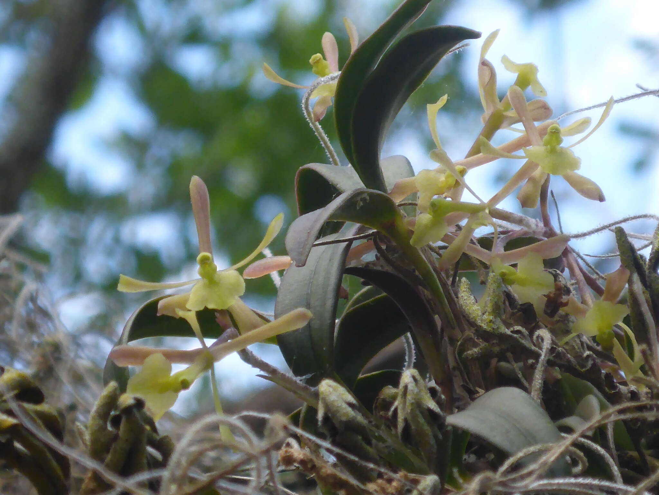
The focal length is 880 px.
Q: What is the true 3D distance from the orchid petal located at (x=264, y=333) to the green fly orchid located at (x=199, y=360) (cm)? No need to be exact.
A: roughly 1 cm
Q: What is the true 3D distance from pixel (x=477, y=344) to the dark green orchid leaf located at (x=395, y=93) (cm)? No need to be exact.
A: roughly 4 cm
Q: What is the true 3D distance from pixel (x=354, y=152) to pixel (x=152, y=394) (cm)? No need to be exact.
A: roughly 5 cm
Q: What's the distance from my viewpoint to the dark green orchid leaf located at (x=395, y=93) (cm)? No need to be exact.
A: roughly 14 cm
